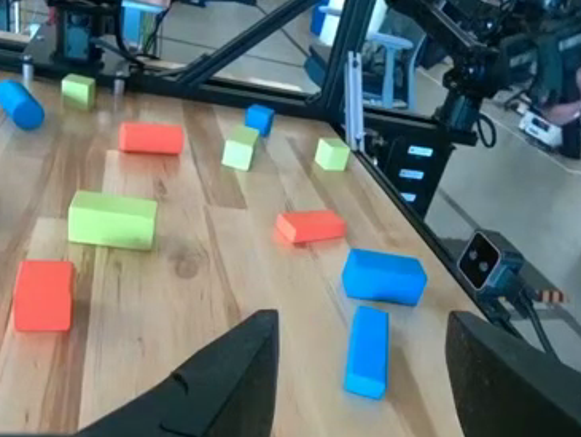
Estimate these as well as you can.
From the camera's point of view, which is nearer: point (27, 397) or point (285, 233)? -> Point (27, 397)
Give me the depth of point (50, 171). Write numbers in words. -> Forty-nine centimetres
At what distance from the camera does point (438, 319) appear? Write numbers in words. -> Forty-two centimetres
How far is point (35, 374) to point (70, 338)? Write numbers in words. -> Three centimetres
